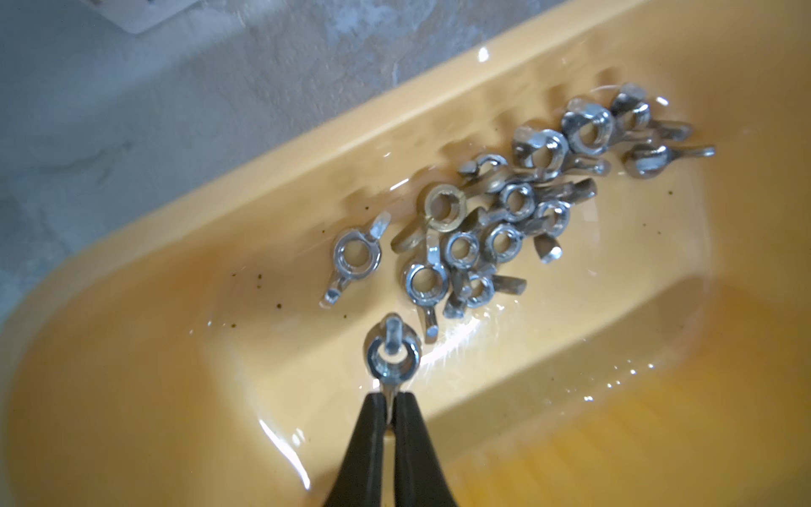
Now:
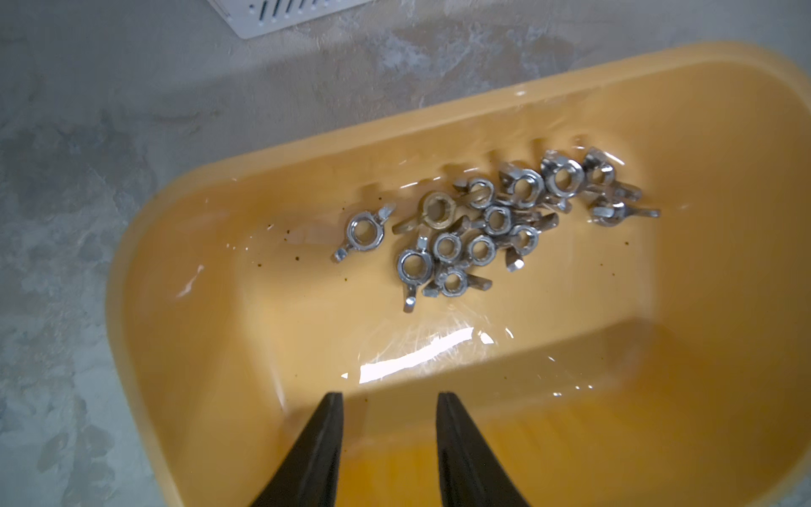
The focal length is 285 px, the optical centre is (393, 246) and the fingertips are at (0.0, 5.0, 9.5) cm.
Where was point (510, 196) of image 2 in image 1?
[531, 170]
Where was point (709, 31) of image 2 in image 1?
out of view
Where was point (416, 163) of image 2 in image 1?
[407, 153]
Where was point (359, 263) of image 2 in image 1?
[358, 294]
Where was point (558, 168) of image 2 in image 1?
[582, 121]
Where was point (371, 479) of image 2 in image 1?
out of view
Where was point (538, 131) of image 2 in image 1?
[552, 79]
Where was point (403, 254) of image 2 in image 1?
[410, 270]
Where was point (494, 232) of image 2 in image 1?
[515, 217]
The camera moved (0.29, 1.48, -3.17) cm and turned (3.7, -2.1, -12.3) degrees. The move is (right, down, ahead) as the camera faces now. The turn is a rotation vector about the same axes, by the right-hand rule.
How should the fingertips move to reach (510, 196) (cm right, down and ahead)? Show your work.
Match in image 1: (531, 170)
Lens distortion: small
Without the rotation = (531, 170) rotated by (-3.7, 2.1, 12.3) degrees = (554, 220)
Parallax in x = 554 - 510 = 44 px
Pixels from centre = 554 - 393 = 161 px
Depth = (focal length * move right - pixels from centre * move ahead) / parallax = (285 * 0.29 - 161 * (-3.17)) / 44 = (82.65 - (-510.37)) / 44 = 593.02 / 44 = 13.5 cm
Right of the camera ≈ 5.6 cm
Down from the camera ≈ -2.2 cm
Offset = (right, down, depth) - fingertips = (5.6, -2.2, 13.5) - (0.0, 5.0, 9.5) = (5.6, -7.2, 4.0) cm
Between the fingers? no
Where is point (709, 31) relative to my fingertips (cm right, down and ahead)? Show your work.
Match in image 1: out of view, so can't triangulate
Depth ≈ 13.9 cm
Right of the camera ≈ 15.6 cm
Down from the camera ≈ -9.8 cm
Offset = (right, down, depth) - fingertips = (15.6, -9.8, 13.9) - (0.0, 5.0, 9.5) = (15.6, -14.8, 4.4) cm
Between the fingers? no
